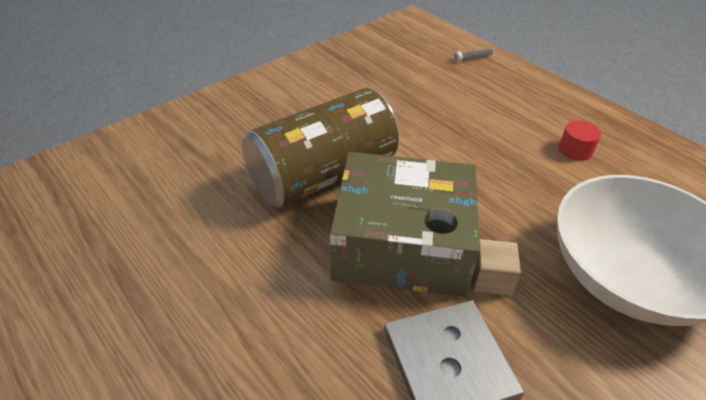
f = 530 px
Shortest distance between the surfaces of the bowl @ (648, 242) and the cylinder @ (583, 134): 0.070 metres
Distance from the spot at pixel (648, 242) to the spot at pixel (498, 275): 0.142 metres
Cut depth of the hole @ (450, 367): 0.005 metres
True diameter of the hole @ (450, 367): 0.014 metres
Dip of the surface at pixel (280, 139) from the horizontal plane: 17°
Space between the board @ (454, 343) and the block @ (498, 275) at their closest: 0.014 metres
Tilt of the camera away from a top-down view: 45°
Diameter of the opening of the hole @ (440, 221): 0.023 metres
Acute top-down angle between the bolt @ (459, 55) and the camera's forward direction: 70°
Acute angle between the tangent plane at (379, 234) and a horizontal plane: 1°
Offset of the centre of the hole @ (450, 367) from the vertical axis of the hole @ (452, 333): 0.025 metres
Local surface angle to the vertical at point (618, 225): 54°
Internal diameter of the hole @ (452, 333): 0.011 metres
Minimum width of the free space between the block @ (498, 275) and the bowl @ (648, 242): 0.029 metres
